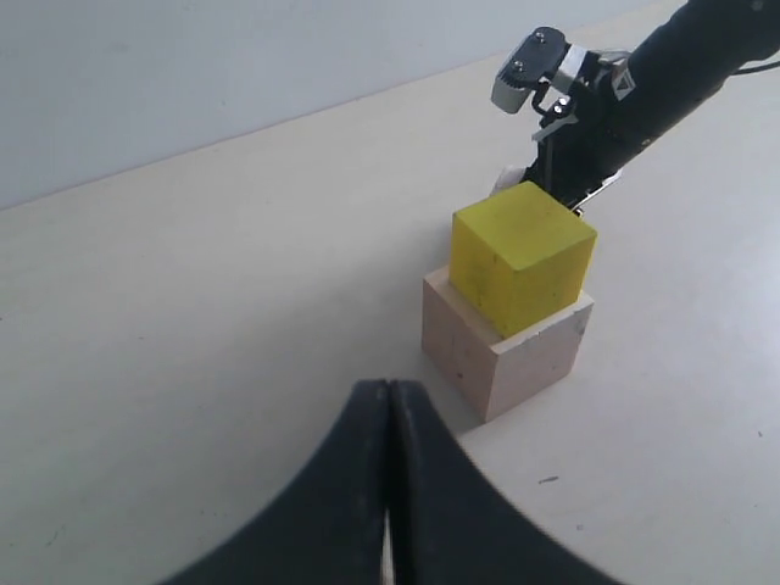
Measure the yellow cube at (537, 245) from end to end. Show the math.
Actual size ≈ 9.0 cm
Endpoints: (456, 288), (584, 221)
Size in the image = sqrt((584 - 456)^2 + (288 - 221)^2) = 144 px
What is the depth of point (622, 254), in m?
0.530
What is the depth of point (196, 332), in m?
0.474
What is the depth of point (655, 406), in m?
0.423
